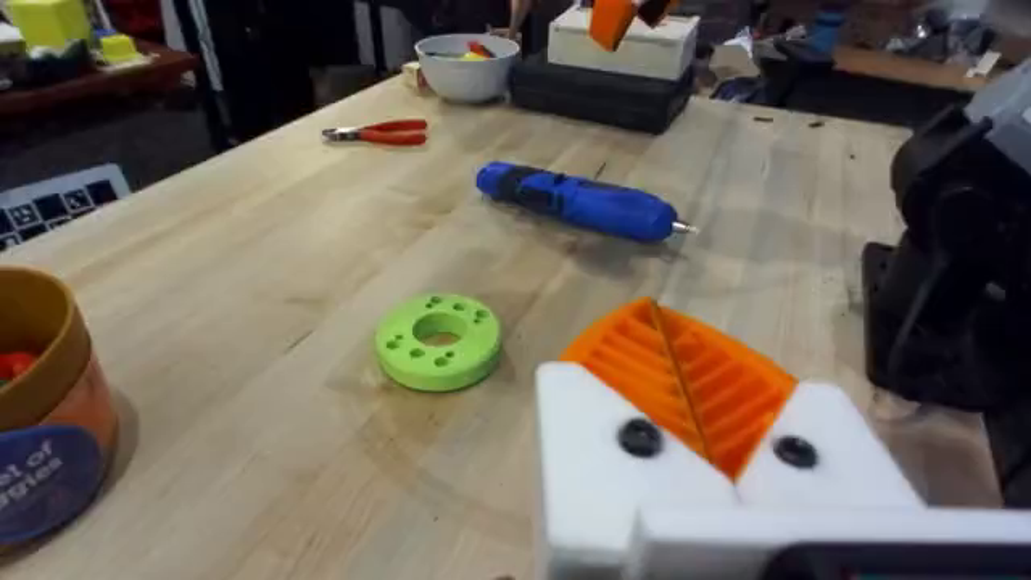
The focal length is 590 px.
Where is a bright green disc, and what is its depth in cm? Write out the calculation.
Position in the image: (438, 335)
Edges: (376, 343), (500, 343)
Size in the image = 500 - 376 = 124 px
Actual size ≈ 8.5 cm
Depth = focal length · actual size / size in the image = 590 · 8.5 / 124 = 40.4 cm
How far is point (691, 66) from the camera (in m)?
0.846
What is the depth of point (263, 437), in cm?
35.8
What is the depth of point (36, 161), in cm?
285.5
